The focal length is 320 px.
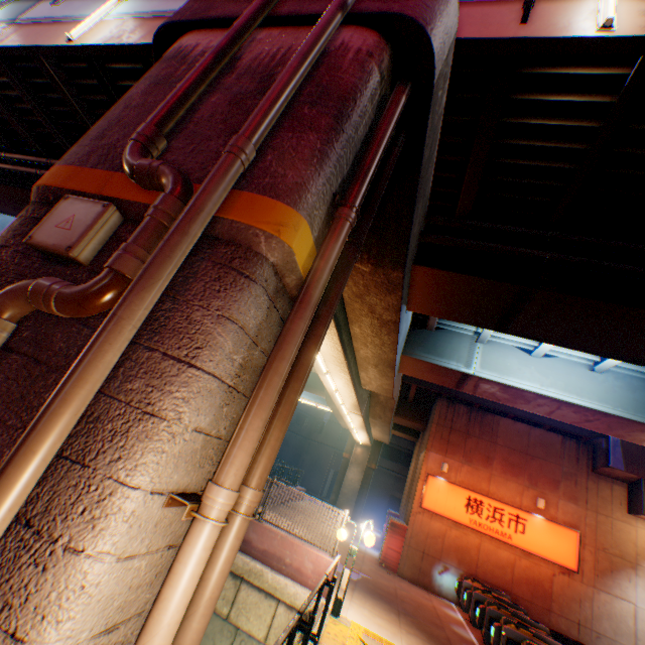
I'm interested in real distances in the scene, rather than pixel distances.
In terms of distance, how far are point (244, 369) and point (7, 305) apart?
173 cm

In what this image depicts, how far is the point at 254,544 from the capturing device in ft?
31.7

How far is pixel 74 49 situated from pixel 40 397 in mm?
9123

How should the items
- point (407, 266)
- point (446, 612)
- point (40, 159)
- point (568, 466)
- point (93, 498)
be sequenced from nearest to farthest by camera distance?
point (93, 498) → point (407, 266) → point (40, 159) → point (446, 612) → point (568, 466)

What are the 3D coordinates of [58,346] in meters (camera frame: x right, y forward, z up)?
(-1.99, 2.43, -0.18)

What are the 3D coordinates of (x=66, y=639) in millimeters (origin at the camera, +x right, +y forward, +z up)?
(-1362, 1712, -1682)

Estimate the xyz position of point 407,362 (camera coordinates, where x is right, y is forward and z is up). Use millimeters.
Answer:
(3264, 12359, -1526)

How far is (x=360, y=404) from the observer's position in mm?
15781

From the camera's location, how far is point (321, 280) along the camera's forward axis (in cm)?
287

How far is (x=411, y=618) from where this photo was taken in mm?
10164

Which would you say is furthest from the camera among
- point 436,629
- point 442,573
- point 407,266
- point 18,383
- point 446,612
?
point 442,573

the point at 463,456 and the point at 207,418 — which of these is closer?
the point at 207,418

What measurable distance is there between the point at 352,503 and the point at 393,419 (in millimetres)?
10789

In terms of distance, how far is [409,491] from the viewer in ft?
66.1

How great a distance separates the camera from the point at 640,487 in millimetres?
14273

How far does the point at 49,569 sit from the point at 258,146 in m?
3.21

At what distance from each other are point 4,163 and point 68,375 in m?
16.2

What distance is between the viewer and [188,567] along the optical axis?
2018 mm

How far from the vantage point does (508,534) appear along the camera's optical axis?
1489 cm

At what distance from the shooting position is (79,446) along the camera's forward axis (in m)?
2.03

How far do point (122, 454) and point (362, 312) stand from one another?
672 centimetres

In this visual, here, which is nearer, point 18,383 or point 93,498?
point 93,498

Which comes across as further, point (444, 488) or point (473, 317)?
point (444, 488)
